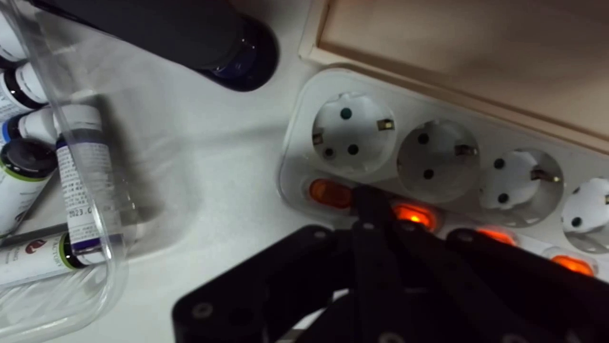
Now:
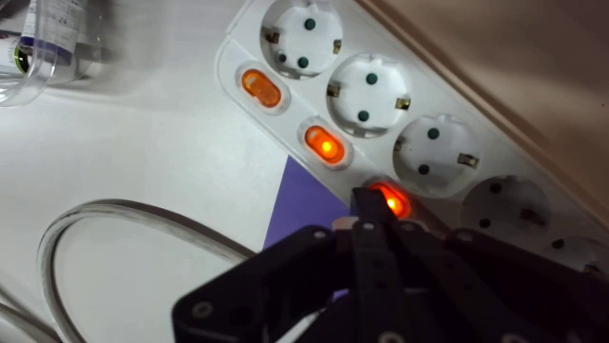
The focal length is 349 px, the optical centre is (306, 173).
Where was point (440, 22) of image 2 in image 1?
[453, 59]
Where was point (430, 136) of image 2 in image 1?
[496, 167]
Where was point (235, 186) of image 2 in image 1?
hidden
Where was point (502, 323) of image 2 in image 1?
on the gripper
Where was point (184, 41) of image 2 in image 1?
[218, 169]
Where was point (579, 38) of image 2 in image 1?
[581, 25]
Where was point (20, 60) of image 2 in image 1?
[67, 258]
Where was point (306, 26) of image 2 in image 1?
[343, 116]
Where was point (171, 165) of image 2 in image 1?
hidden
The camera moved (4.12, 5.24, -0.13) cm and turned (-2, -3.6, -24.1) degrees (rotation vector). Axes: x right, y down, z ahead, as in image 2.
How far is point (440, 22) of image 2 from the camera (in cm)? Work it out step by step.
Same point in image 1: (453, 59)
Lens distortion: small
Corrected for the turn = (453, 59) rotated by (2, 3.6, 24.1) degrees = (519, 120)
Disparity in y = 120 − 22 = 98 px
Pixels from centre = 120 − 173 = -53 px
Depth = (focal length × move down − pixels from centre × move ahead) / disparity = (349 × 5.24 − (-53) × (-0.13)) / 98 = (1828.76 − 6.89) / 98 = 1821.87 / 98 = 18.6 cm
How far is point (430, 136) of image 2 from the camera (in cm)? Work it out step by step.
Same point in image 1: (496, 167)
Lens distortion: small
Corrected for the turn = (496, 167) rotated by (2, 3.6, 24.1) degrees = (512, 240)
Disparity in y = 240 − 136 = 104 px
Pixels from centre = 240 − 173 = 67 px
Depth = (focal length × move down − pixels from centre × move ahead) / disparity = (349 × 5.24 − 67 × (-0.13)) / 104 = (1828.76 − (-8.71)) / 104 = 1837.47 / 104 = 17.7 cm
